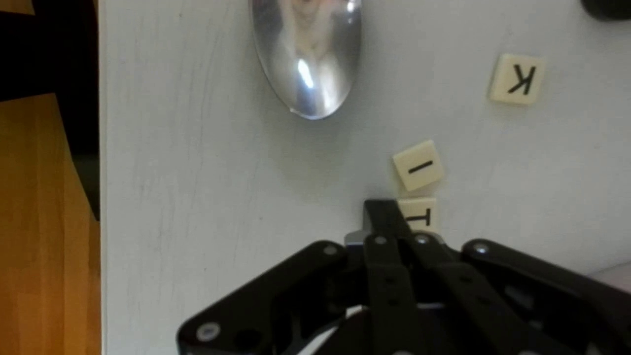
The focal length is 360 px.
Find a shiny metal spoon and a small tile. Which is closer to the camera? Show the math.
Shiny metal spoon: pixel (307, 30), depth ≈ 12.1 cm
Small tile: pixel (520, 69), depth ≈ 14.8 cm
Comparison: 12.1 < 14.8
Closer: shiny metal spoon
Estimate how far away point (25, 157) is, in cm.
77.1
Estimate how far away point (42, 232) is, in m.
0.832
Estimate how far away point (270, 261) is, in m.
0.176
